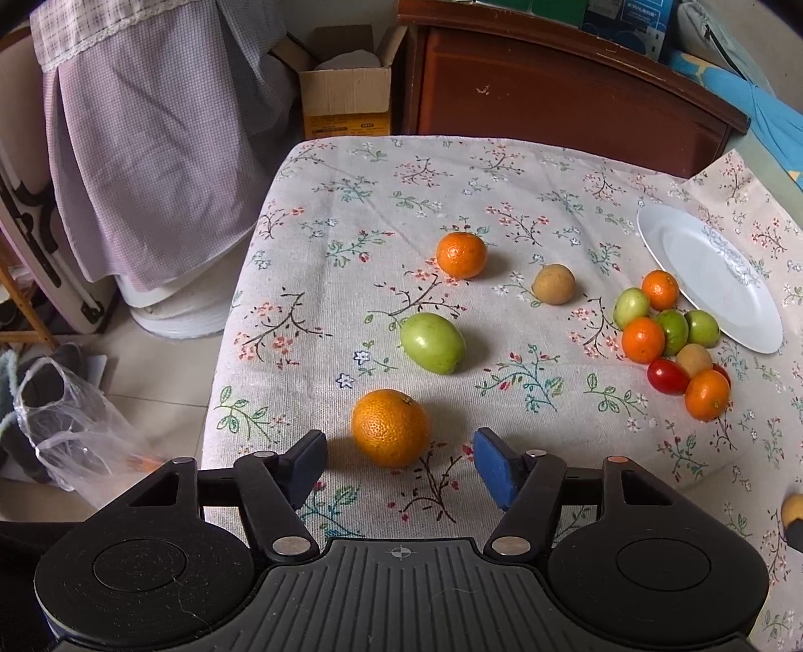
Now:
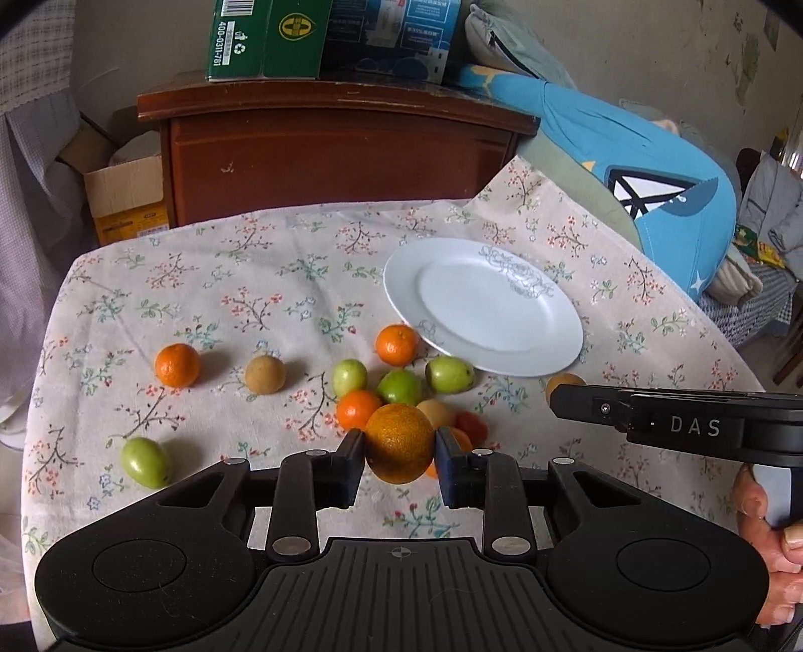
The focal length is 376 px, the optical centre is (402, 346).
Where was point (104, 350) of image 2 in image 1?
[354, 227]
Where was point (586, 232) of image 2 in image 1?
[787, 237]
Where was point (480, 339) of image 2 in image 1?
[713, 307]
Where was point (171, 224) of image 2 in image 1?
[410, 132]
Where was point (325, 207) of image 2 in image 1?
[567, 152]
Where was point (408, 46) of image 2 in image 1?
[628, 21]
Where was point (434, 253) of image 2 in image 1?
[669, 219]
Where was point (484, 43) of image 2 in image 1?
[699, 34]
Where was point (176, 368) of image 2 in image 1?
[470, 254]
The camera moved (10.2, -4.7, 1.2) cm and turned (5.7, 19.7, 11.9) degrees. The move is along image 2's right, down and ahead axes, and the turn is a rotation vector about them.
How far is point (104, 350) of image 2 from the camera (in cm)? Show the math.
Match in image 1: (354, 227)
Lens distortion: too large to triangulate
Depth by eye: about 23.3 cm
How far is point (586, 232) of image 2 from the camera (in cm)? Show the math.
Match in image 1: (787, 237)
Lens distortion: too large to triangulate
Depth by eye: about 39.9 cm
